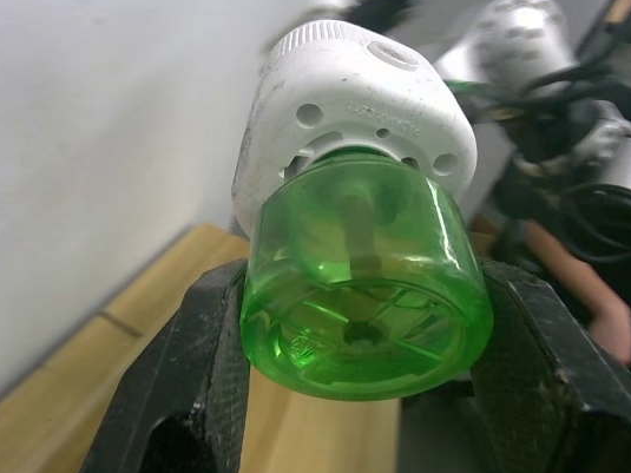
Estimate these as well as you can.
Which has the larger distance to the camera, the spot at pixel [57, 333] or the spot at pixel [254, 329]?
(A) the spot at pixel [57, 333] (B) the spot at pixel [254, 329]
(A)
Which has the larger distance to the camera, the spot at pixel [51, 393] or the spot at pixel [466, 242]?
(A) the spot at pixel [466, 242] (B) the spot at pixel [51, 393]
(B)
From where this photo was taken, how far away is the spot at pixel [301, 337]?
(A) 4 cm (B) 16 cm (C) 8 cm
(C)
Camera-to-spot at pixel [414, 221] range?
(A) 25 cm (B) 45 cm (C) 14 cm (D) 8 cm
(D)
